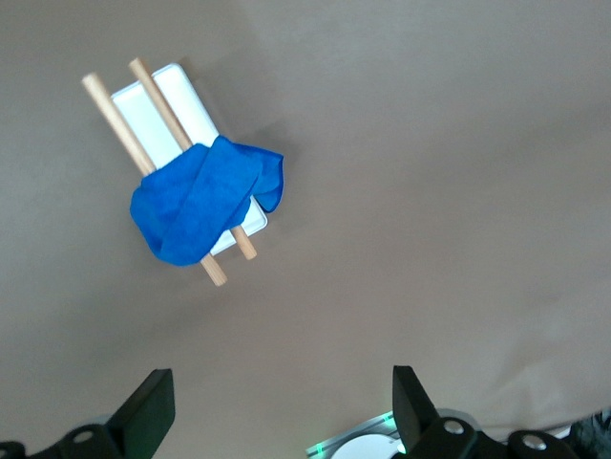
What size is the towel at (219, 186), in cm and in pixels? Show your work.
Physical span ≈ 17.6 cm
Opposite edges: (144, 237), (272, 152)
Apparent span = √((272 − 144)² + (237 − 152)²) = 154 px
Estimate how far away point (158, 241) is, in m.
0.403
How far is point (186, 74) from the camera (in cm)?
46.8
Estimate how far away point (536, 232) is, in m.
0.620
